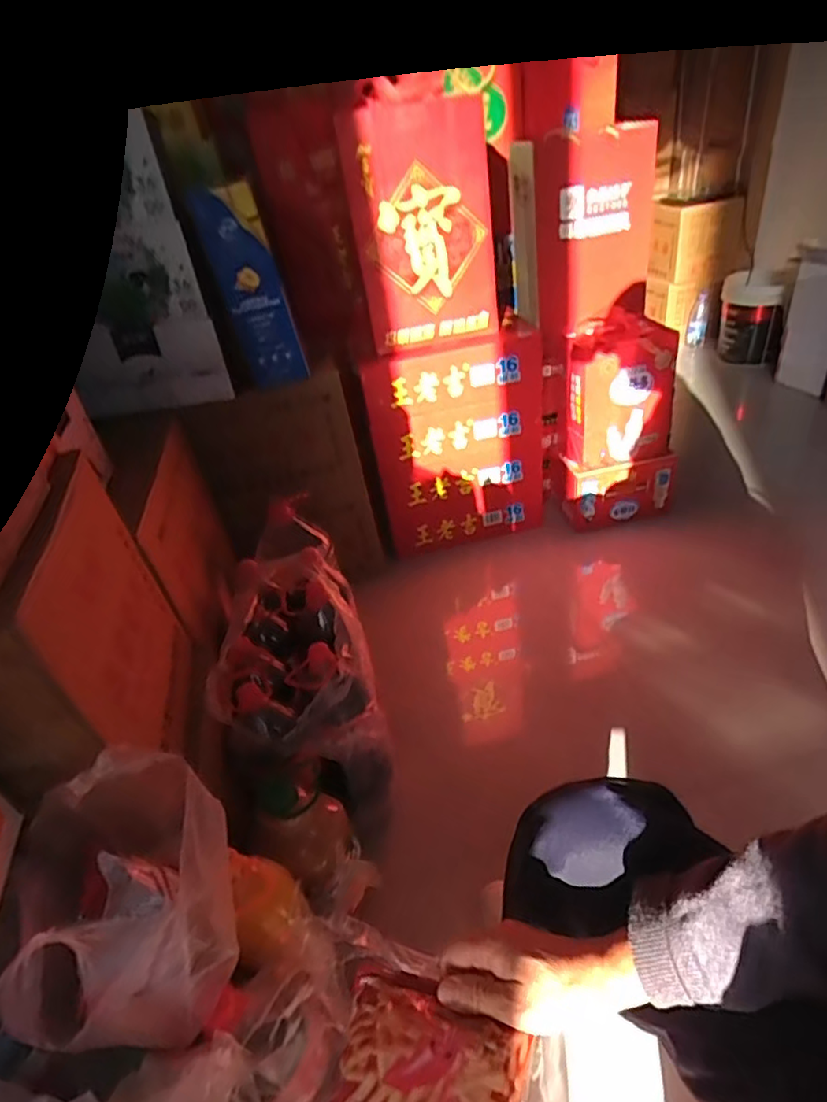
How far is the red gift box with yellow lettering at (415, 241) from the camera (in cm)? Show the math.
Edge pixels: (405, 100), (444, 345)
Real size ≈ 48.6 cm
Apparent size = √((444 - 405)² + (345 - 100)²) = 248 px
Focal length ≈ 610 px
Depth = focal length · real size / apparent size = 610 · 48.6 / 248 = 119.5 cm
